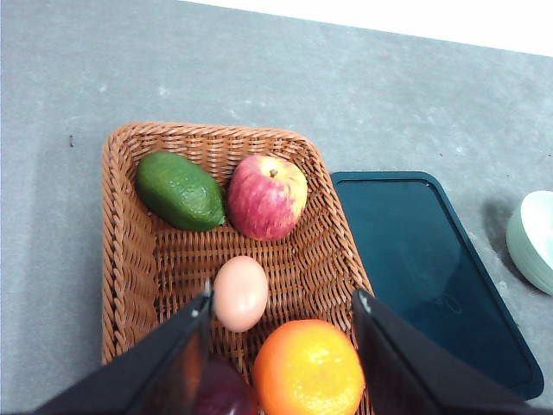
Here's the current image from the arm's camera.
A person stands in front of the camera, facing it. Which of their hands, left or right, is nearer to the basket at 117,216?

Right

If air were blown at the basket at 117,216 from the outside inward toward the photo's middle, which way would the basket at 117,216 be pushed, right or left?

Right

